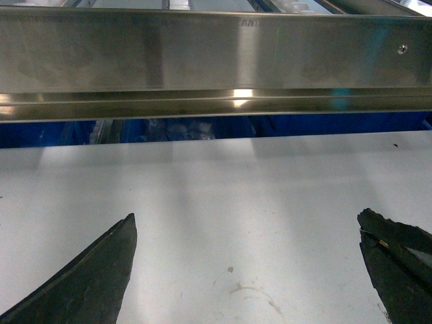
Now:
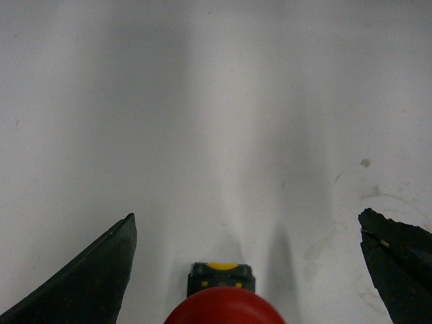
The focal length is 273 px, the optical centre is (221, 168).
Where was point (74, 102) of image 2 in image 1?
[40, 264]
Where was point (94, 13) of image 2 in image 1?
[54, 200]
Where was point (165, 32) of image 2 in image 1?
[101, 207]
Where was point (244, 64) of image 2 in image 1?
[152, 219]
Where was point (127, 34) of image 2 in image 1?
[76, 211]
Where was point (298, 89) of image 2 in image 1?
[187, 230]
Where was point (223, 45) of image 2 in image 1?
[139, 209]
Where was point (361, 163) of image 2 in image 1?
[228, 270]
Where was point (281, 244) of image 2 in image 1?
out of view
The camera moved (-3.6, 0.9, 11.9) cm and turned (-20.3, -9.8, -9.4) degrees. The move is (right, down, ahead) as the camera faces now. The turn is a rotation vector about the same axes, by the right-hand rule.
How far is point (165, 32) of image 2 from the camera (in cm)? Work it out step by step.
Match in image 1: (101, 207)
Lens distortion: small
Without the rotation = (101, 207) rotated by (20.3, 9.8, 9.4) degrees = (155, 94)
Parallax in y = 94 - 32 = 62 px
Pixels from centre = 94 - 168 = -74 px
Depth = (focal length * move down - pixels from centre * move ahead) / parallax = (273 * 0.9 - (-74) * 11.9) / 62 = (245.7 - (-880.6)) / 62 = 1126.3 / 62 = 18.2 cm
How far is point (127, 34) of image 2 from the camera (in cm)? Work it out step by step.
Match in image 1: (76, 211)
Lens distortion: small
Without the rotation = (76, 211) rotated by (20.3, 9.8, 9.4) degrees = (132, 94)
Parallax in y = 94 - 34 = 60 px
Pixels from centre = 94 - 168 = -74 px
Depth = (focal length * move down - pixels from centre * move ahead) / parallax = (273 * 0.9 - (-74) * 11.9) / 60 = (245.7 - (-880.6)) / 60 = 1126.3 / 60 = 18.8 cm
